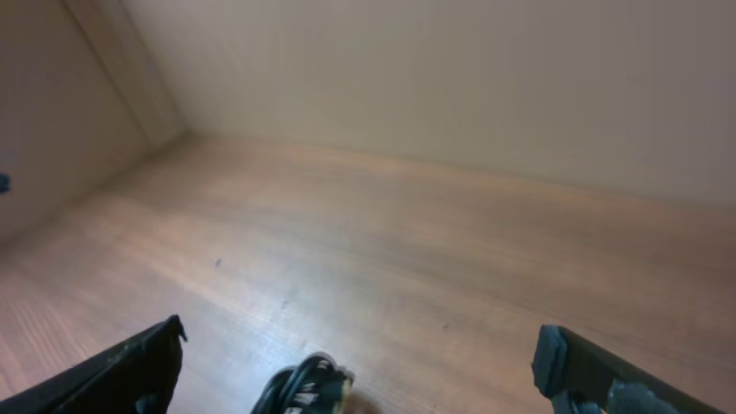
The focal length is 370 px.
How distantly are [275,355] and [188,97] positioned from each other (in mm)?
752

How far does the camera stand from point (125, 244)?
0.658m

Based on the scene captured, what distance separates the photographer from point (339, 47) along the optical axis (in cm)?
60.7

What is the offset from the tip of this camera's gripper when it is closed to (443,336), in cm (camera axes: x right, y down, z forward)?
(8.6, 10.6, 30.9)

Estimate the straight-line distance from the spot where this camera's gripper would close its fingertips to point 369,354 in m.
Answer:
0.334

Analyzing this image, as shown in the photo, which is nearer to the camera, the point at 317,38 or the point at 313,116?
the point at 317,38

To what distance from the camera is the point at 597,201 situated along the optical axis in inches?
19.89

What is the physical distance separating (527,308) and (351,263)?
8.85 inches

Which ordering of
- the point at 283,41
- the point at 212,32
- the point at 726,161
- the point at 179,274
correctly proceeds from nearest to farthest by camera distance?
the point at 726,161, the point at 179,274, the point at 283,41, the point at 212,32

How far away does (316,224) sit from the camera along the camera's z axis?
1.944ft

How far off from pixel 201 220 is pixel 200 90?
0.386 m

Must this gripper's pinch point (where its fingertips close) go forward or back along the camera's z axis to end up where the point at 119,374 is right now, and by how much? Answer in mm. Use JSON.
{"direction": "back", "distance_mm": 24}

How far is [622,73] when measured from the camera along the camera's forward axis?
1.403 feet

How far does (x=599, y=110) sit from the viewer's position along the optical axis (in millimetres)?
464

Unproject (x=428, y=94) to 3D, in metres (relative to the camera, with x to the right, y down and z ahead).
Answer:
(0.099, -0.173, 0.577)

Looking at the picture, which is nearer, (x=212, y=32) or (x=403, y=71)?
(x=403, y=71)

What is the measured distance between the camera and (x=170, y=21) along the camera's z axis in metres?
0.785

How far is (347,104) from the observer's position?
67.5 centimetres

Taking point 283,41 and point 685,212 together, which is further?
point 283,41

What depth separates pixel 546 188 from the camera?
0.547m

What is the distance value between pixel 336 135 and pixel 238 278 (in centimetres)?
34.3

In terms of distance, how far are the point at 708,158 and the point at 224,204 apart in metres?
0.714

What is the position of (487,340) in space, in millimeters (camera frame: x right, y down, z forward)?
(129, 141, 389)

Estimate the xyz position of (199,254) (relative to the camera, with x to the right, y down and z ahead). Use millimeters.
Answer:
(-263, 77, 593)

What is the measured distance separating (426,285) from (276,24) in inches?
19.97

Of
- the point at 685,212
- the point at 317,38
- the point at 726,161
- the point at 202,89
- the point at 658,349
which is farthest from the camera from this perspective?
the point at 202,89

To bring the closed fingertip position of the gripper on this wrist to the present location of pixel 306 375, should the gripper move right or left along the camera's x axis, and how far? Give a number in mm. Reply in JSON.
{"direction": "left", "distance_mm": 48}
